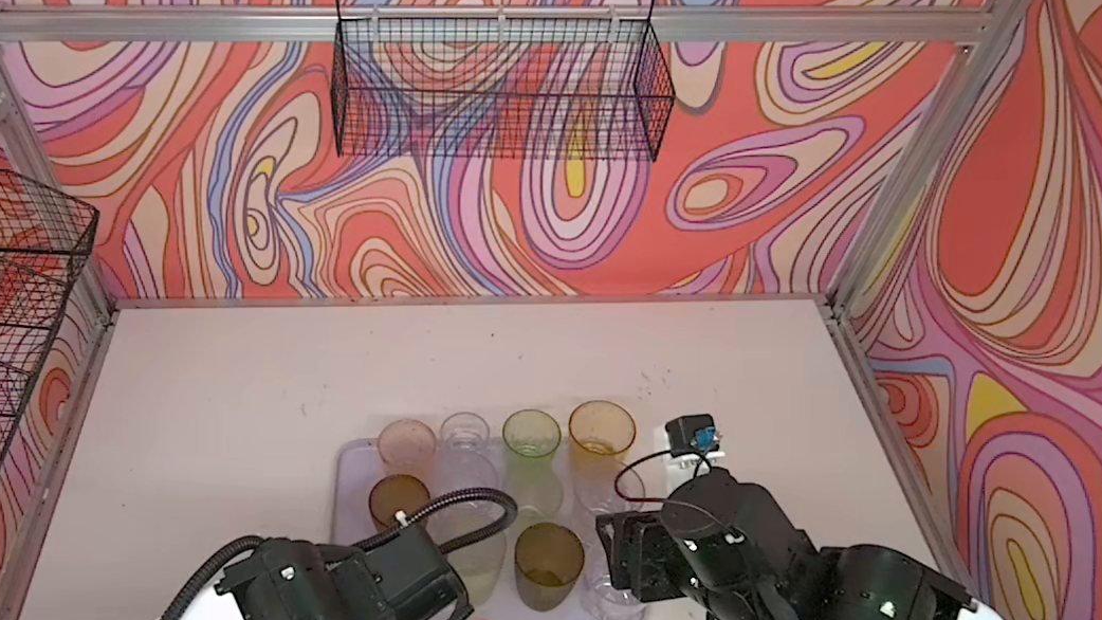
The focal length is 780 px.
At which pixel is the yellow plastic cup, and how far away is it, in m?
(598, 427), 1.025 m
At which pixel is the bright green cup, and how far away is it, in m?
(531, 436), 1.036 m
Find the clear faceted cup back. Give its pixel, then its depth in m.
(624, 612), 0.854 m
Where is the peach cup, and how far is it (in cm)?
(407, 445), 101.3 cm
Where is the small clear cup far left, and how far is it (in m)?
(464, 436), 1.030 m
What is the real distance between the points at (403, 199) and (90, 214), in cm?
44.0
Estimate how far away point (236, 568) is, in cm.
49.4
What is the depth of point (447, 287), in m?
1.26
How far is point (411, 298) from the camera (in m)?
1.26
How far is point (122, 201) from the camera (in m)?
1.12
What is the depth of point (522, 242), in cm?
119.5
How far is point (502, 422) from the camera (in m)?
0.99
